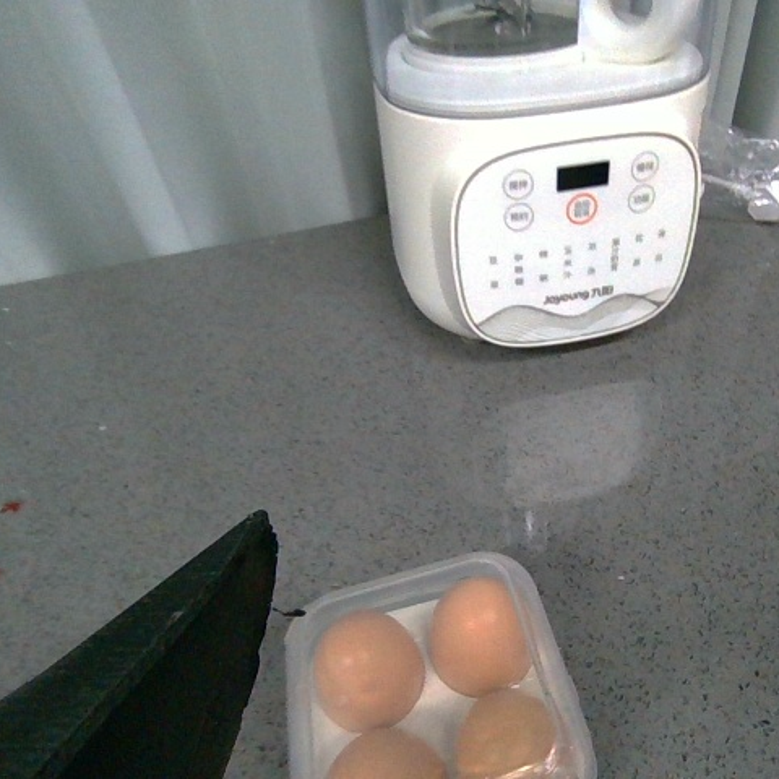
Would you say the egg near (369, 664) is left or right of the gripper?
Going by the photo, left.
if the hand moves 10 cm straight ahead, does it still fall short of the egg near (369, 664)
no
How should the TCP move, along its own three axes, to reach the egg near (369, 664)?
The gripper should go 4.8 cm to the left, 12.9 cm down and 7.6 cm forward.
